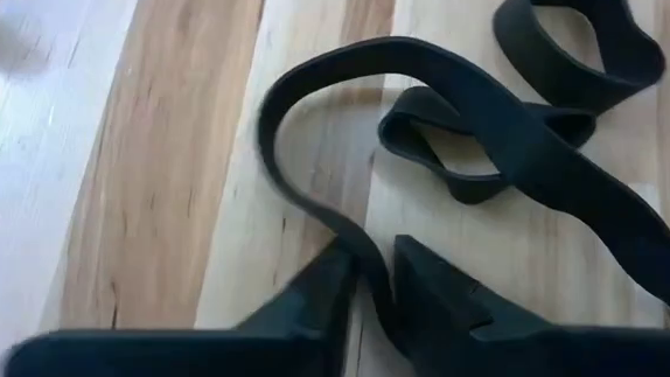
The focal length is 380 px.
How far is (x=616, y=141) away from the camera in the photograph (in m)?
0.113

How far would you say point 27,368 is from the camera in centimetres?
3.6

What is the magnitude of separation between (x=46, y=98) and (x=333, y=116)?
0.297 feet

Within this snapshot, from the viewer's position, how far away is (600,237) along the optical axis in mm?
104

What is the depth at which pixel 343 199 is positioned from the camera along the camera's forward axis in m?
0.109

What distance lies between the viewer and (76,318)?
10.5cm

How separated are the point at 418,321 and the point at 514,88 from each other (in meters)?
0.078

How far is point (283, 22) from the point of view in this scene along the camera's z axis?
0.123 meters

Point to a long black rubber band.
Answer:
(314,114)

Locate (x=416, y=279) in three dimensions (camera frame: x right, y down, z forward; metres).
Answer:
(0.017, 0.020, 0.081)

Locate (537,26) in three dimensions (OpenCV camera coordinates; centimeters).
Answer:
(5.7, -4.6, 10.5)

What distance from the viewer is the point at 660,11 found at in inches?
4.80

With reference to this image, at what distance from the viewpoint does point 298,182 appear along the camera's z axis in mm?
110

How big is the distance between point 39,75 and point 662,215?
7.70 inches

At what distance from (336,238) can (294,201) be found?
0.016 meters

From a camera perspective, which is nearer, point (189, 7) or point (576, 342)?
point (576, 342)

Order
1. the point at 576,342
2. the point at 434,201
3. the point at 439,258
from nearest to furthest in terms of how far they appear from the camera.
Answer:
1. the point at 576,342
2. the point at 439,258
3. the point at 434,201

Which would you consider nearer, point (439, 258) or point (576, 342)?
point (576, 342)
